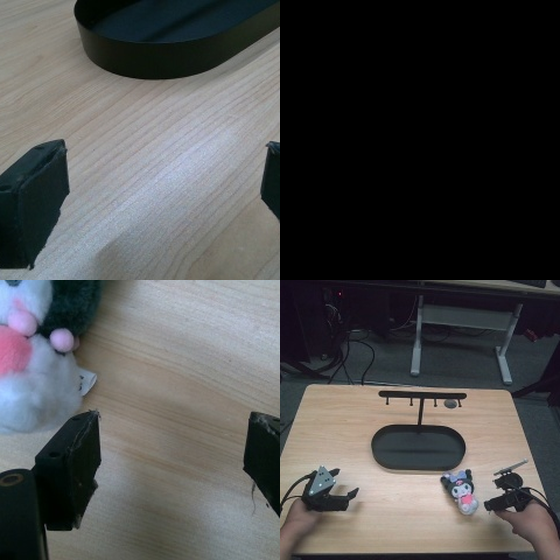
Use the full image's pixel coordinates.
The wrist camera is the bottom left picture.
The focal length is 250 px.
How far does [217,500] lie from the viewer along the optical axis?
0.142m

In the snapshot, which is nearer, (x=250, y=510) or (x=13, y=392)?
(x=13, y=392)

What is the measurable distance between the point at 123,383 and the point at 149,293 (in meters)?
0.051

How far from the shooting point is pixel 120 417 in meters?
0.143

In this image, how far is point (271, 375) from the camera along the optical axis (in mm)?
136

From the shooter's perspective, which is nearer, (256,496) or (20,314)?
(20,314)

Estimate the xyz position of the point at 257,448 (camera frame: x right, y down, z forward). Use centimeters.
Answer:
(4.2, 1.0, 8.9)

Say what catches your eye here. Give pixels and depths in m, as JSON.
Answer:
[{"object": "toy", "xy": [5, 368], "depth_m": 0.095}]

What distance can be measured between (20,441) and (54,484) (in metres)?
0.090

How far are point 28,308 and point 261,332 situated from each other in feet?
0.377

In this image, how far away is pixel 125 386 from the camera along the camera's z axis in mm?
142

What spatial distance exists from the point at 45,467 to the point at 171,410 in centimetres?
8.5

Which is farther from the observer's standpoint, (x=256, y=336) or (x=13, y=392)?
(x=256, y=336)

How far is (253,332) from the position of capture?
135 millimetres

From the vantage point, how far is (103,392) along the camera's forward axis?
14.3cm

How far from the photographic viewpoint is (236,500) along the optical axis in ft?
0.463

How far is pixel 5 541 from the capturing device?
4.9 centimetres

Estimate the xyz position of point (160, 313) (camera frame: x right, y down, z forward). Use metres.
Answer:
(0.011, -0.058, 0.138)
